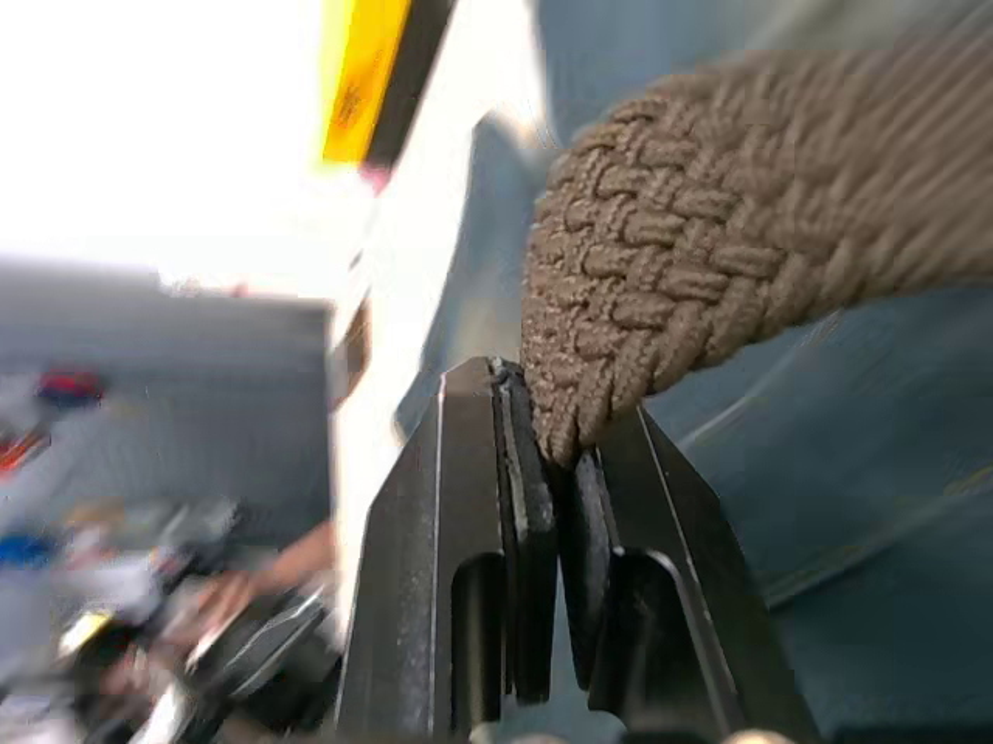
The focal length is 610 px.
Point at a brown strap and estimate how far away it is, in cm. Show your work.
Location: (778, 189)
Opposite edges: (692, 75), (804, 322)
Size in pixels = √((804 - 692)² + (322 - 75)²) = 271 px
True size ≈ 2.8 cm
Depth = focal length × true size / size in pixels = 610 × 2.8 / 271 = 6.3 cm
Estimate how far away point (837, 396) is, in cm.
14.0
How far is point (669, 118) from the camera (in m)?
0.063
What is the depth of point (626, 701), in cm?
6.3
